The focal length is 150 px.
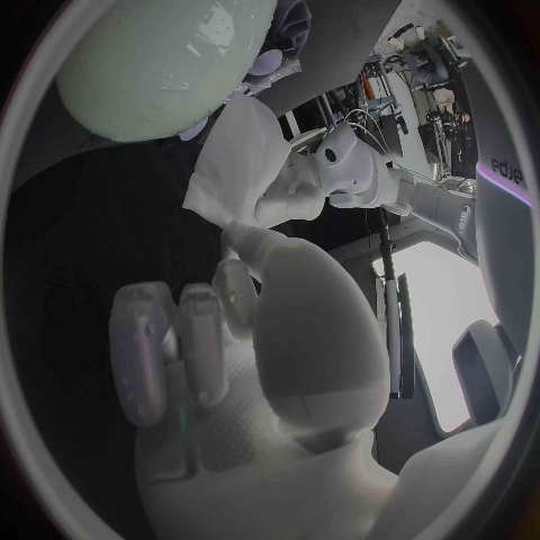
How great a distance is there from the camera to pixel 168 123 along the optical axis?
0.070 metres

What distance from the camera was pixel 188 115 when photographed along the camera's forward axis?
72 millimetres
